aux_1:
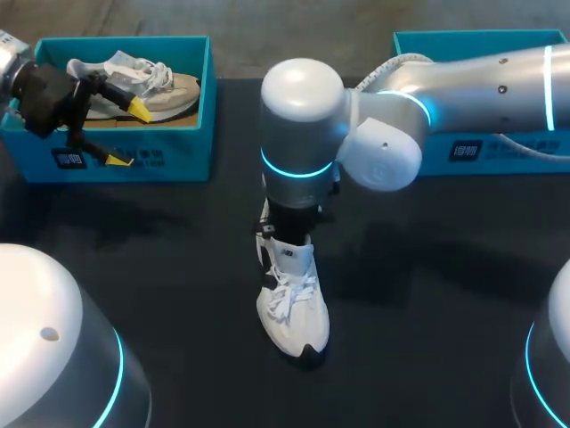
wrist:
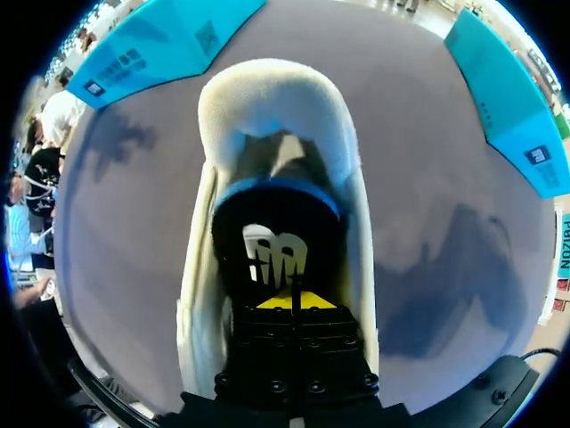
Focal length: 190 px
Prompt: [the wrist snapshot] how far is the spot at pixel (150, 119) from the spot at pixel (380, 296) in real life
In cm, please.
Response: 33.5

